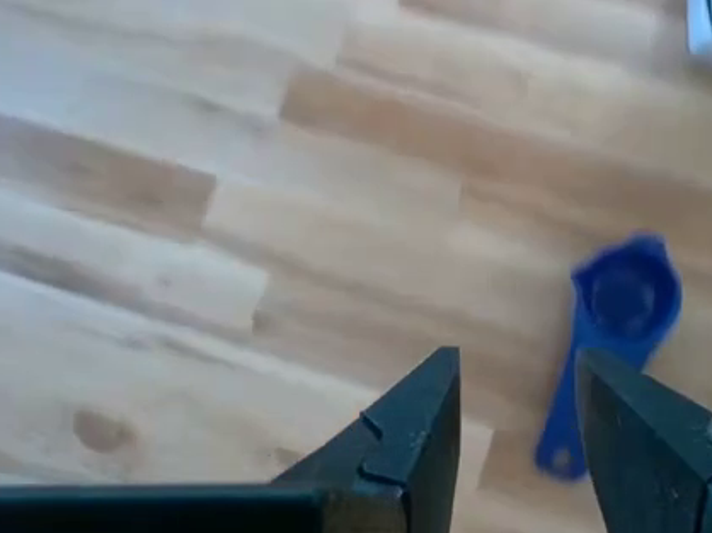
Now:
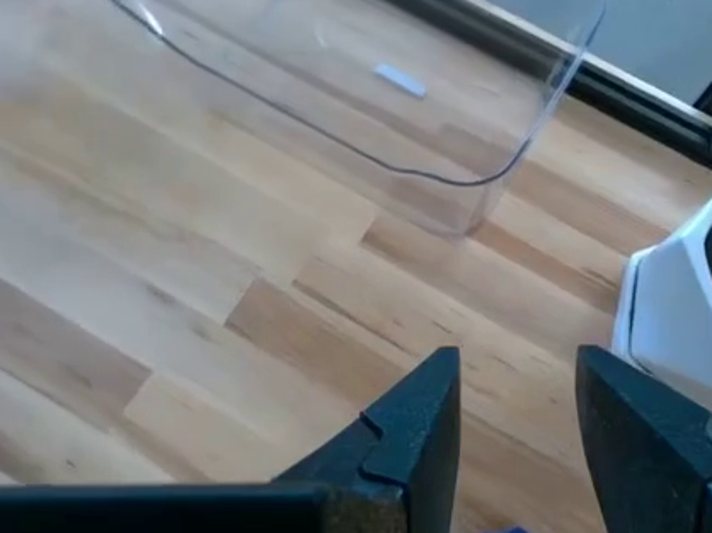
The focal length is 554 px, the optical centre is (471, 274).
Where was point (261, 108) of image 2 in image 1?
out of view
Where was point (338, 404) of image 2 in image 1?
[417, 167]
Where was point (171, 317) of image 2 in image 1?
[221, 123]
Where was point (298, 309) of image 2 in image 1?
[350, 85]
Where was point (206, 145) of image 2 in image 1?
out of view
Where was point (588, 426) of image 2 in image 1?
on the gripper
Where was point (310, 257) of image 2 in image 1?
[348, 32]
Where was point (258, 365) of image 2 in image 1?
[324, 148]
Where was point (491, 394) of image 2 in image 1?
[574, 124]
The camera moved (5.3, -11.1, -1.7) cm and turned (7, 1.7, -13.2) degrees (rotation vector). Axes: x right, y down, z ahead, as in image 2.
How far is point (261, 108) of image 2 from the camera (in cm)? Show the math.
Match in image 1: out of view, so can't triangulate
Depth ~ 40.0 cm
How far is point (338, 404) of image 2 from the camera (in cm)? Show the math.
Match in image 1: (417, 167)
Lens distortion: small
Without the rotation = (417, 167) rotated by (-7, -1.7, 13.2) degrees = (419, 224)
Parallax in y = 224 - 404 = -180 px
Pixels from centre = 224 - 274 = -50 px
Depth = (focal length * move down - pixels from centre * move ahead) / parallax = (554 * (-11.1) - (-50) * (-1.7)) / (-180) = (-6149.4 - 85) / (-180) = -6234.4 / (-180) = 34.6 cm
